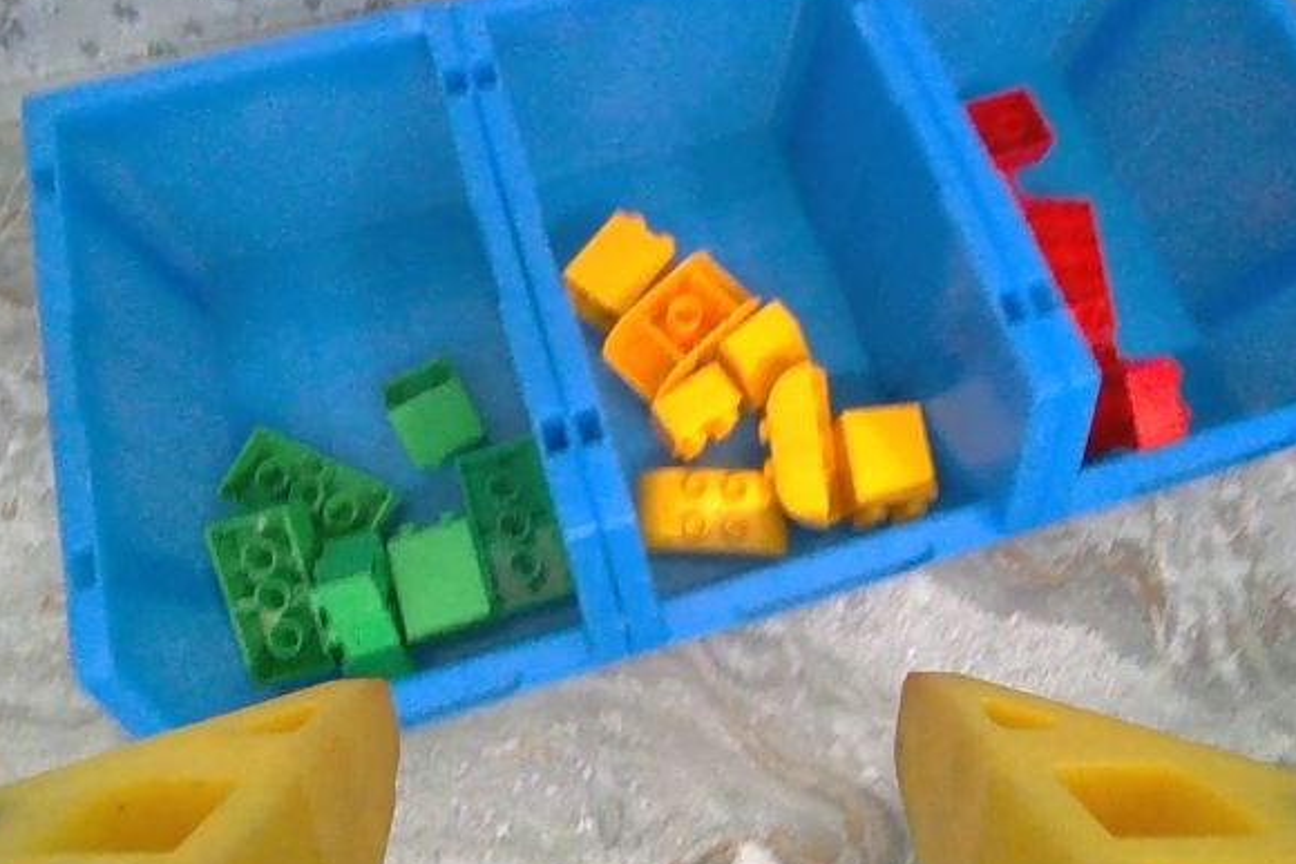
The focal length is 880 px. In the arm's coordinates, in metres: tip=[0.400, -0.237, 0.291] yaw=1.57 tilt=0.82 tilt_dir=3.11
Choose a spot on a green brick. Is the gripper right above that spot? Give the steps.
Green brick: at (503, 478)
Spot straight below the gripper: (621, 739)
Offset right in the image ≈ -0.048 m
Offset up in the image ≈ 0.097 m
Image right, in the arm's axes = (cos(yaw), sin(yaw)) = (cos(1.57), sin(1.57)) = (0.001, 1.000)
Image up, in the arm's axes = (-sin(yaw), cos(yaw)) = (-1.000, 0.001)
Move = offset right × image right + offset up × image up = -0.048 × (0.001, 1.000) + 0.097 × (-1.000, 0.001) = (-0.097, -0.048) m
Goal = tip + move = (0.400, -0.237) + (-0.097, -0.048) = (0.303, -0.285) m
Distance to move = √((-0.097)² + (-0.048)²) = 0.108 m
Lined up (within 0.02 m)? 0.108 ≥ 0.02, so no
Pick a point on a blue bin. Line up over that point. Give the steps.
Blue bin: at (271, 226)
Spot straight below the gripper: (621, 739)
Offset right in the image ≈ -0.155 m
Offset up in the image ≈ 0.208 m
Image right, in the arm's axes = (cos(yaw), sin(yaw)) = (cos(1.57), sin(1.57)) = (0.001, 1.000)
Image up, in the arm's axes = (-sin(yaw), cos(yaw)) = (-1.000, 0.001)
Move = offset right × image right + offset up × image up = -0.155 × (0.001, 1.000) + 0.208 × (-1.000, 0.001) = (-0.208, -0.155) m
Goal = tip + move = (0.400, -0.237) + (-0.208, -0.155) = (0.192, -0.392) m
Distance to move = √((-0.208)² + (-0.155)²) = 0.259 m
Lined up to begin with (within 0.02 m)? 0.259 ≥ 0.02, so no
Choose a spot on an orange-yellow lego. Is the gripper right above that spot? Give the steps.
Orange-yellow lego: at (722, 512)
Spot straight below the gripper: (621, 739)
Offset right in the image ≈ 0.039 m
Offset up in the image ≈ 0.084 m
Image right, in the arm's axes = (cos(yaw), sin(yaw)) = (cos(1.57), sin(1.57)) = (0.001, 1.000)
Image up, in the arm's axes = (-sin(yaw), cos(yaw)) = (-1.000, 0.001)
Move = offset right × image right + offset up × image up = 0.039 × (0.001, 1.000) + 0.084 × (-1.000, 0.001) = (-0.084, 0.039) m
Goal = tip + move = (0.400, -0.237) + (-0.084, 0.039) = (0.316, -0.198) m
Distance to move = √((-0.084)² + 0.039²) = 0.093 m
Lined up (within 0.02 m)? 0.093 ≥ 0.02, so no
